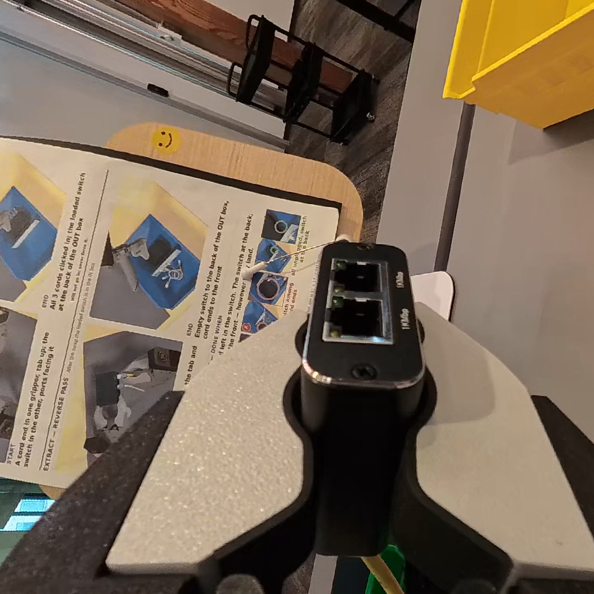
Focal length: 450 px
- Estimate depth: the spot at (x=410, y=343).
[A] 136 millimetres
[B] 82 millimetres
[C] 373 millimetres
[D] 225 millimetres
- B
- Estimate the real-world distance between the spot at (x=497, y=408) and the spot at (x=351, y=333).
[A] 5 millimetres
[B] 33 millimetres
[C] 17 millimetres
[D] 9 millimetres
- B
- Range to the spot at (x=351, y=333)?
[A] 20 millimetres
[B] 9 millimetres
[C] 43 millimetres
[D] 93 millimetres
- D
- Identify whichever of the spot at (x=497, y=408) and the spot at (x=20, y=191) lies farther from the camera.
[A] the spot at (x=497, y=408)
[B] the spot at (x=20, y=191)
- B
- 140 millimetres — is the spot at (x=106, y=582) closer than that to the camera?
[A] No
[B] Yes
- B
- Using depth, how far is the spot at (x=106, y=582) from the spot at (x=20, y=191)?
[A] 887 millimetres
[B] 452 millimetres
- B
